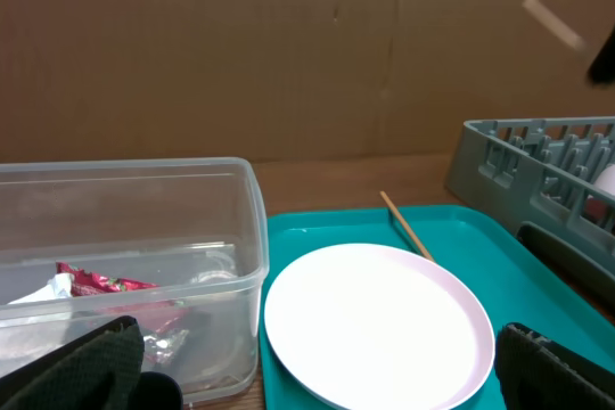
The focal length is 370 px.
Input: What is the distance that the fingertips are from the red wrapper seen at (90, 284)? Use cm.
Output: 25.2
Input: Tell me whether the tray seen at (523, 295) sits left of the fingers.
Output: no
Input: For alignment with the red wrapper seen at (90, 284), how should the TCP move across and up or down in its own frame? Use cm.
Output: 17.3 left and 10.2 down
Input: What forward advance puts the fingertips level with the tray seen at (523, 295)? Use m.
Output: 0.221
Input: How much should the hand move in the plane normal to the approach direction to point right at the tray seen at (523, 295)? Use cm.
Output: 20.2 right and 16.9 down
